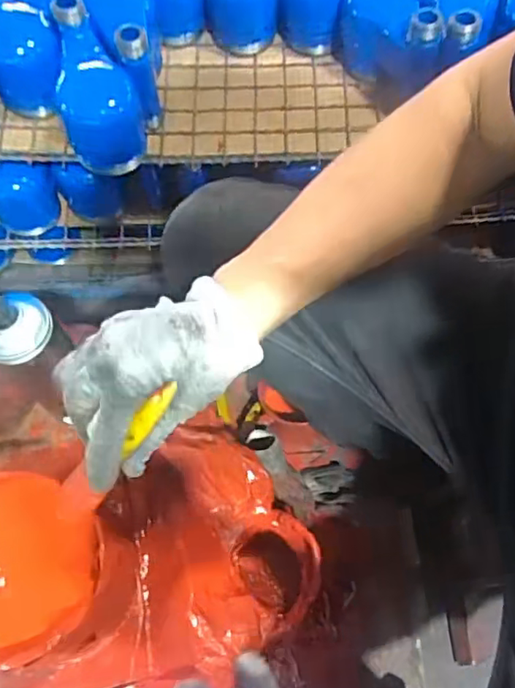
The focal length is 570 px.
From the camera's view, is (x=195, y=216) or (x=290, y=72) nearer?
(x=195, y=216)

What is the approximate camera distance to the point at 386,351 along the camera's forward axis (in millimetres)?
479

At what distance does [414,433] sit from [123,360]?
258 mm

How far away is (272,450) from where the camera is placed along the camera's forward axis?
72.0cm

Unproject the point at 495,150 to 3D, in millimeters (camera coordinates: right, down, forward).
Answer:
(159, -123, 394)

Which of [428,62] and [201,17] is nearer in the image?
[428,62]

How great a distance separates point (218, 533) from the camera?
68.6cm

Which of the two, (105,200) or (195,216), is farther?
(105,200)

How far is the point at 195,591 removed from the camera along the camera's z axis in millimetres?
624

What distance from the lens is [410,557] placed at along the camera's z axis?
0.773 meters

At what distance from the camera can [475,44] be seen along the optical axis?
2.152 feet

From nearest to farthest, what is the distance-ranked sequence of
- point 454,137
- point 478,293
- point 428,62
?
point 454,137 < point 478,293 < point 428,62

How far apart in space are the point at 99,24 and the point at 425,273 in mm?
464

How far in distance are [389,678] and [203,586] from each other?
11.18 inches

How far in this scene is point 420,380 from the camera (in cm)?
47.7

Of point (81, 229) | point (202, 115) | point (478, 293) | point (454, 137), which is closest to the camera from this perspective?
point (454, 137)

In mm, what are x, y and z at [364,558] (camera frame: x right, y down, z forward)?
(159, 315, 779)

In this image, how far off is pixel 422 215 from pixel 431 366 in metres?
0.128

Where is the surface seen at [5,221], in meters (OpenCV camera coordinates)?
(-0.318, -0.145, 0.799)

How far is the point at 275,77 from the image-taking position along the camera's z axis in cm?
77.4

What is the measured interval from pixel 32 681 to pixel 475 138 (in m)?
0.570

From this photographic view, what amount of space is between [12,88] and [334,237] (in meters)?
0.490

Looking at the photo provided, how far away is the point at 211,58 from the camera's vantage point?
0.790m
